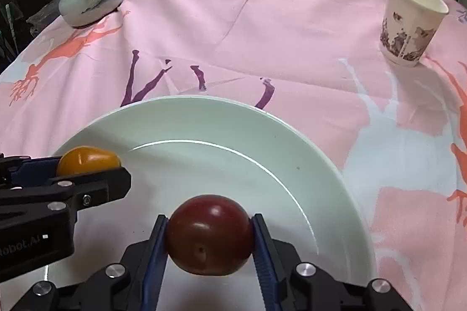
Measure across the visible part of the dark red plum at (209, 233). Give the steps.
Actual span ~ 3.7 cm
Edges: (208, 276), (211, 194)
Span in pixels = sqrt((211 - 208)**2 + (276 - 194)**2) = 82 px
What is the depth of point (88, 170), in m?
0.14
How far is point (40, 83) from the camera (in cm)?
32.5
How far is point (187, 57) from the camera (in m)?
0.27
